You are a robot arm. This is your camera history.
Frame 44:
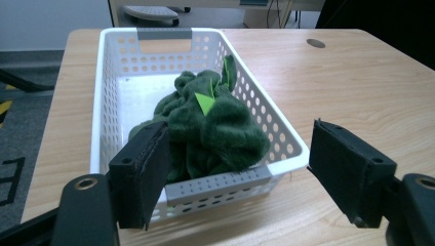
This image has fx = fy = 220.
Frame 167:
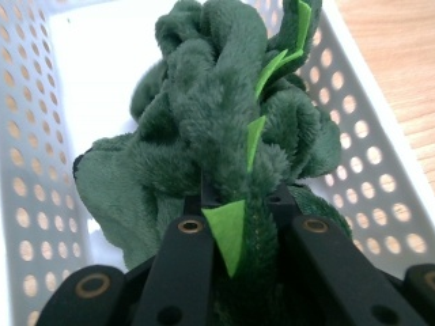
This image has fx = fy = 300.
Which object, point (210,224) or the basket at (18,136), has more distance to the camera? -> basket at (18,136)
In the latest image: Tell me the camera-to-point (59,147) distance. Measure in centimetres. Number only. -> 17.7
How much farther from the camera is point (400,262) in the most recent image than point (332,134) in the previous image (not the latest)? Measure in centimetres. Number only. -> 5.9
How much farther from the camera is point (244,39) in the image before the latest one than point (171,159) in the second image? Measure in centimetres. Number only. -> 41.2
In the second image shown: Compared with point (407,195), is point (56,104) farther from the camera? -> yes
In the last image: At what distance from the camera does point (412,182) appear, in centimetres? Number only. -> 12.6
